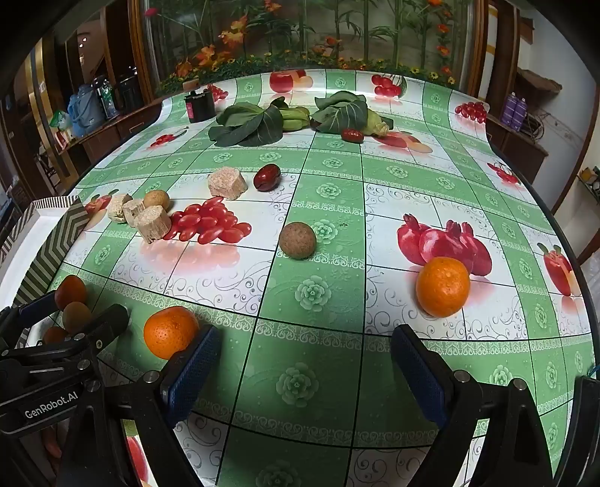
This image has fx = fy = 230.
distance from camera to the spot at (x=350, y=414)?
It's roughly 9cm from the lens.
distance camera the spot at (x=264, y=106)
It's 37cm away.
Could you estimate how far the spot at (x=462, y=339) is from the camera?
11cm, roughly.
The spot at (x=208, y=409) nearer to the lens than the spot at (x=386, y=314)?
Yes
